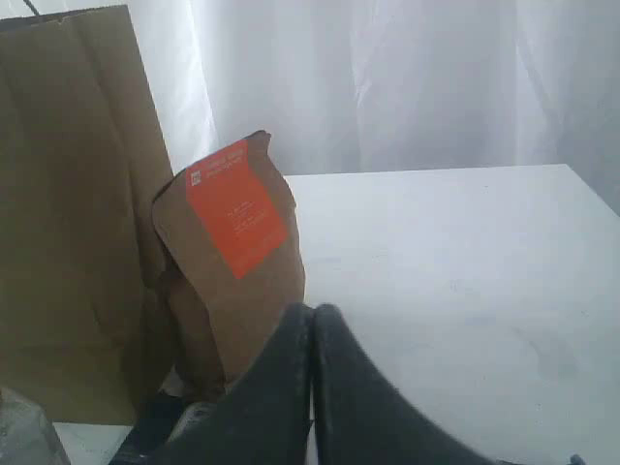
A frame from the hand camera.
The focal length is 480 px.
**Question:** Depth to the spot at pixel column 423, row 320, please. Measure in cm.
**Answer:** 42.8 cm.

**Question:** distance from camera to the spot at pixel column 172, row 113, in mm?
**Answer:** Around 828 mm.

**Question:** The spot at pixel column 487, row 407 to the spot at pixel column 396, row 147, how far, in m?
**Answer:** Around 0.542 m.

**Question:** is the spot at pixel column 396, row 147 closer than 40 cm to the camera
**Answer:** no

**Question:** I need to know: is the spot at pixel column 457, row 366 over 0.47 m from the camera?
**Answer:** no

